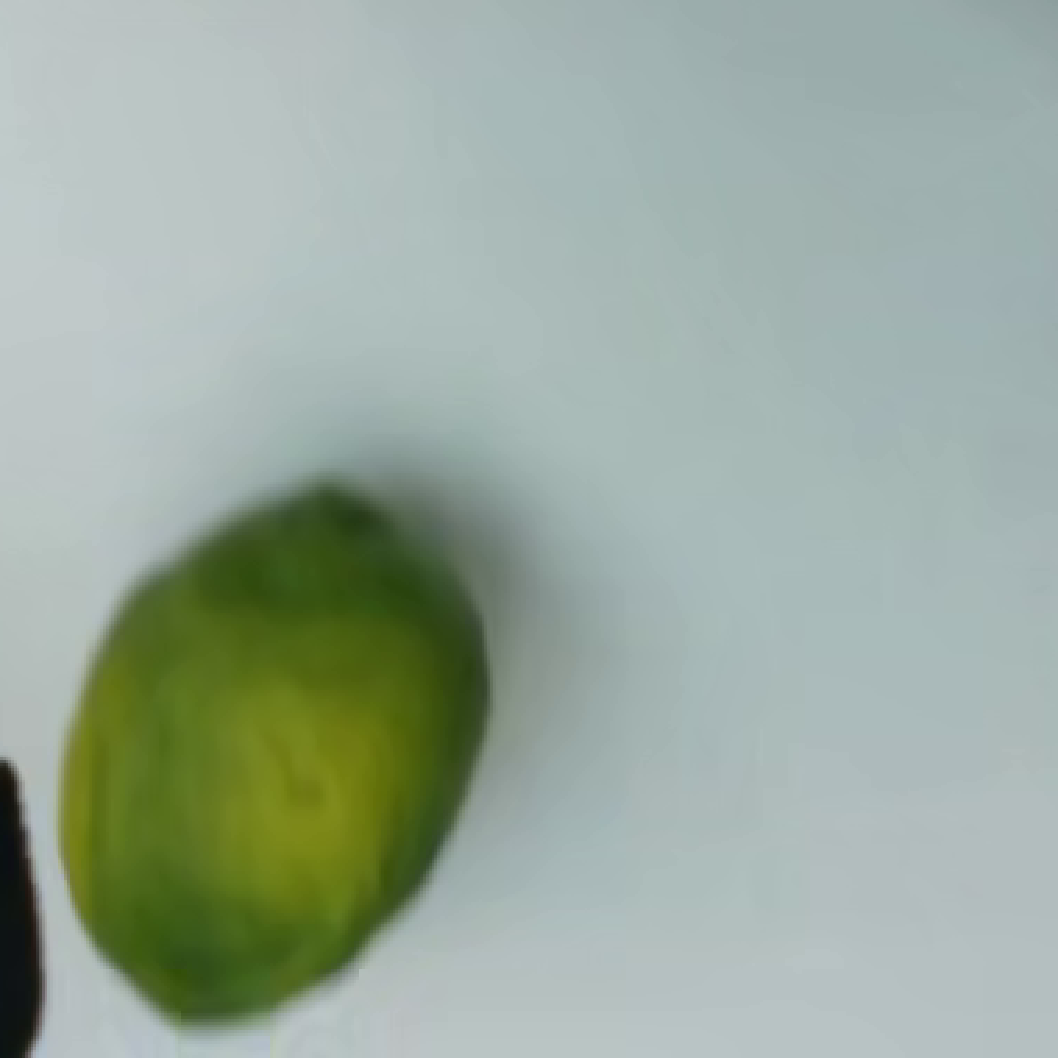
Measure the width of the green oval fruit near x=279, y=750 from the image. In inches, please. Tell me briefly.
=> The width across the green oval fruit near x=279, y=750 works out to 2.9 in.
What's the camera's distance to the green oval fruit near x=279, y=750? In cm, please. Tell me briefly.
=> The camera sees the green oval fruit near x=279, y=750 at a depth of 23.0 cm.
